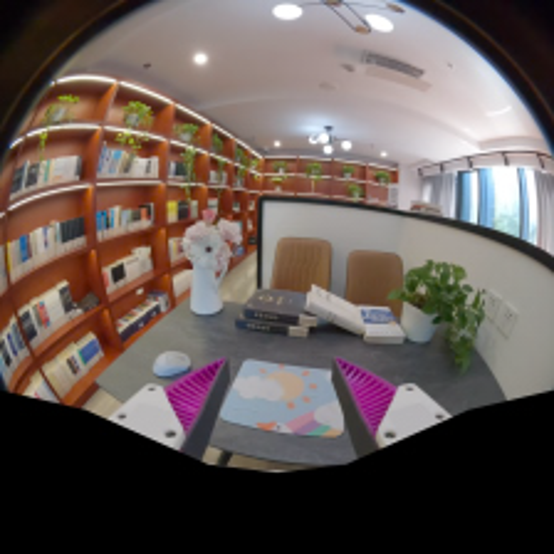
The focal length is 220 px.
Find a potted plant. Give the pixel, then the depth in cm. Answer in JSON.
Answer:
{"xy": [441, 298], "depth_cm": 47.1}

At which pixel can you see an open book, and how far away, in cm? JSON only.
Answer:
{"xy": [354, 312], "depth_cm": 72.0}

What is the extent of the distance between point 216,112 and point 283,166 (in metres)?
2.64

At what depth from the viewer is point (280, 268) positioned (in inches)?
61.25

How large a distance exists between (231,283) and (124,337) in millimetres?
1907

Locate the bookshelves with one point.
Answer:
(75, 223)

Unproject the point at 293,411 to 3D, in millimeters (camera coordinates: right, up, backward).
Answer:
(32, -283, -387)

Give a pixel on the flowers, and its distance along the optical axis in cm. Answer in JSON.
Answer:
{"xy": [208, 248], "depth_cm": 66.2}

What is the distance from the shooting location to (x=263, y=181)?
4685mm

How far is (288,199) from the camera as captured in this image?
5.180ft

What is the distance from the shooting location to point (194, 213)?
8.002 ft

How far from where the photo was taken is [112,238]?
121.5 centimetres

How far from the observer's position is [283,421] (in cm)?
36.1

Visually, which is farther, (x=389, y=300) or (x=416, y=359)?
(x=389, y=300)

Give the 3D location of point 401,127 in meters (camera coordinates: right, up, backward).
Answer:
(1.519, 1.821, -1.805)

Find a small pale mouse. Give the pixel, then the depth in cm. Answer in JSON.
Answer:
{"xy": [171, 364], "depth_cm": 45.2}

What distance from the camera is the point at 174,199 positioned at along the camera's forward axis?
217.7cm

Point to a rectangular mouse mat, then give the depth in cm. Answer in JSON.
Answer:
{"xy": [285, 396], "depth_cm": 42.6}

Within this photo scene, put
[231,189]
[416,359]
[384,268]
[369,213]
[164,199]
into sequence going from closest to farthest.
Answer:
[416,359]
[384,268]
[369,213]
[164,199]
[231,189]

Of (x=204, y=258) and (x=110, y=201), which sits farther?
(x=110, y=201)

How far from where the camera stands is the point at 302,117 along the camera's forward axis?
2.18 meters

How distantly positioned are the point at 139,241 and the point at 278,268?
140.3 cm

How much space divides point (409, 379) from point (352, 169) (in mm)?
4759
